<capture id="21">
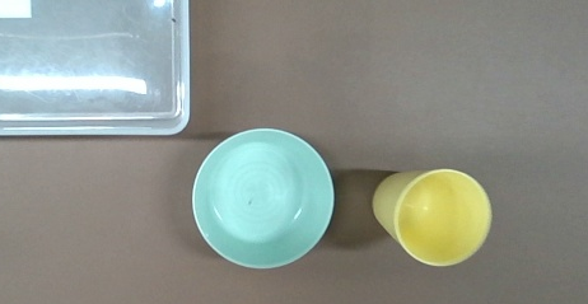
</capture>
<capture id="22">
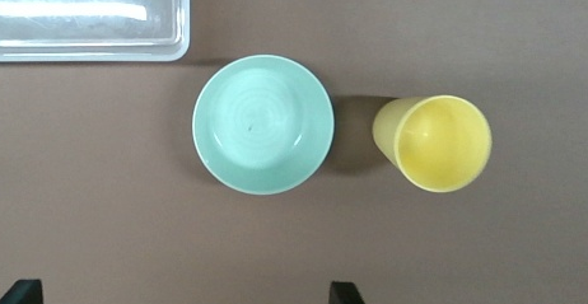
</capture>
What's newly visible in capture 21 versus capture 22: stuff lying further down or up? up
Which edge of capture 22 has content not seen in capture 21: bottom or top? bottom
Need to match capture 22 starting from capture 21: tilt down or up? down
